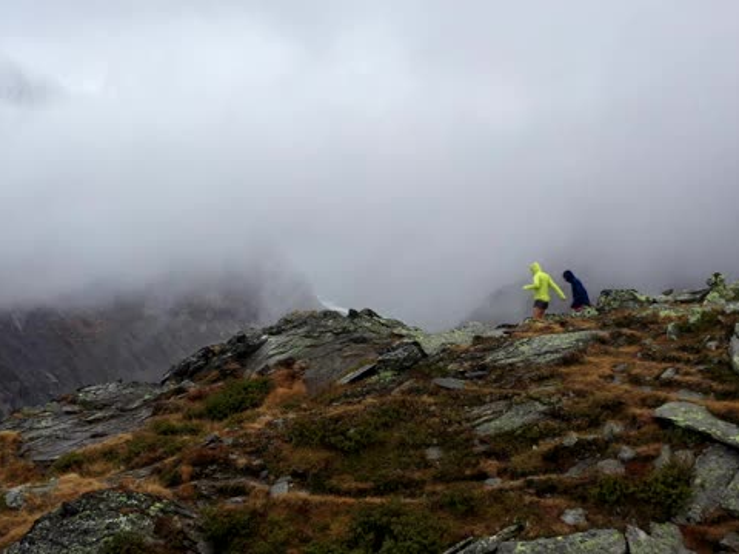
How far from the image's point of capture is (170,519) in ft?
70.8

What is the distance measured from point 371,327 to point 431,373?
37.9 feet

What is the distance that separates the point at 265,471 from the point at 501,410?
819 cm

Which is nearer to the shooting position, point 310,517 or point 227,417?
point 310,517

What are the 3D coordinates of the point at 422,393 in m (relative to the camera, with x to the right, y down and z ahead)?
(2.03, 4.48, 29.73)

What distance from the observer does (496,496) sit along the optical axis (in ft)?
68.0

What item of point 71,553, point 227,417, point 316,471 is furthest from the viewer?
point 227,417

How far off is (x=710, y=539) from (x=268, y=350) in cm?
2715

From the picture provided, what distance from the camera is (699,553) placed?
57.5ft

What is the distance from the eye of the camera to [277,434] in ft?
92.2

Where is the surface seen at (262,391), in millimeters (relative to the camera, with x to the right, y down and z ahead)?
(-5008, 5369, 35872)

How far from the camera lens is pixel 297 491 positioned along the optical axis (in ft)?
77.5

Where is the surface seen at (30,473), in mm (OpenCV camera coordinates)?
(-15138, 8761, 33847)

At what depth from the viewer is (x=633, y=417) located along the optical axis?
23.2 metres

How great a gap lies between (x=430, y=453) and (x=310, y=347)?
647 inches

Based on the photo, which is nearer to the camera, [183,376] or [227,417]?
[227,417]

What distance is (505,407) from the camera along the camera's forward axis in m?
26.4

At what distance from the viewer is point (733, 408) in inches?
877

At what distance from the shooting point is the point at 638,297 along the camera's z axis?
43665 millimetres

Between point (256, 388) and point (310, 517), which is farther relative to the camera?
point (256, 388)

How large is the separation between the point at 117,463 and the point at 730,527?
22610mm

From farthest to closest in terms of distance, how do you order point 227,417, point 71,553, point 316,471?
1. point 227,417
2. point 316,471
3. point 71,553

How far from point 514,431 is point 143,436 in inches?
658
